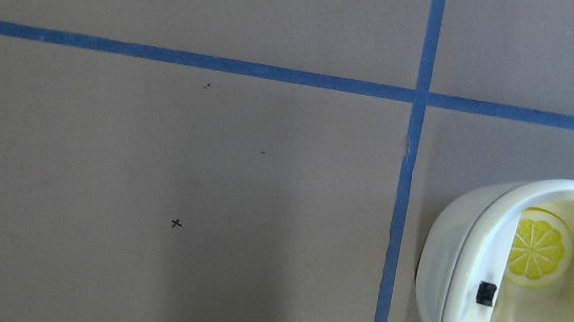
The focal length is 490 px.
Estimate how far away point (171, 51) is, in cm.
36.4
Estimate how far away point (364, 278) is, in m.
0.373
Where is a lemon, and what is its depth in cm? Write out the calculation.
Position in the image: (541, 249)
Edge pixels: (531, 286), (552, 214)
Apparent size = sqrt((552 - 531)^2 + (286 - 214)^2) = 75 px
Real size: about 5.6 cm
Depth = focal length * real size / apparent size = 490 * 5.6 / 75 = 36.6 cm
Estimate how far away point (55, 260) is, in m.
0.372
